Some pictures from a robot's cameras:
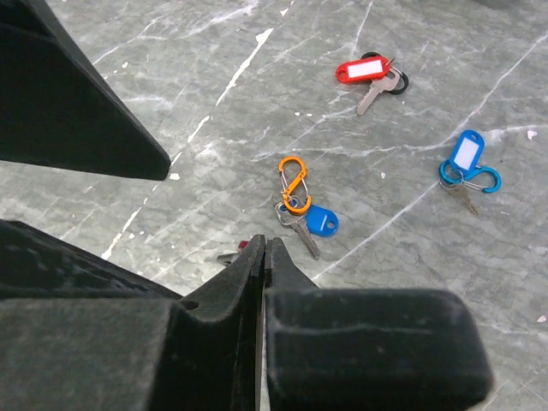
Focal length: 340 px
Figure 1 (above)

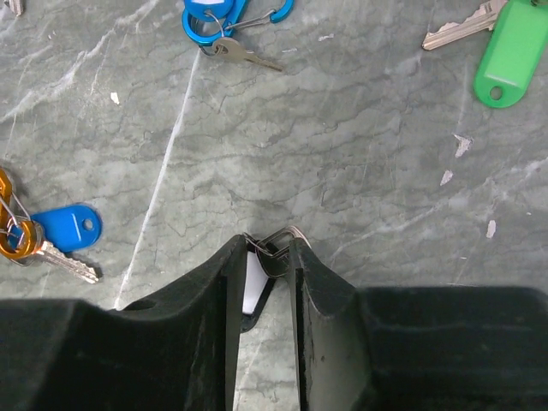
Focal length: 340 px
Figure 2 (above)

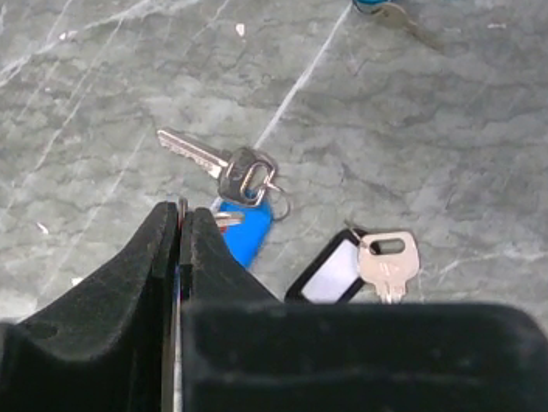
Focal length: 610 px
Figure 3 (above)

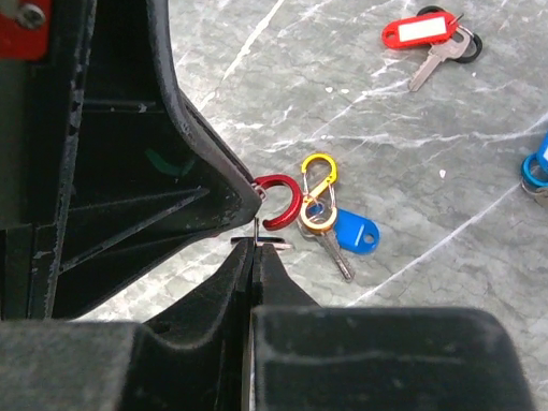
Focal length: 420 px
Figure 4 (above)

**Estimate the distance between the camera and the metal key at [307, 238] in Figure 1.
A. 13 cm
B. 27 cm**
B

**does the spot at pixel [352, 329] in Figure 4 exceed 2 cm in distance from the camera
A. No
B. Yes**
B

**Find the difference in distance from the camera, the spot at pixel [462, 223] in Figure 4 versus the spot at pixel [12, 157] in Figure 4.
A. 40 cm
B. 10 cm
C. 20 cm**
C

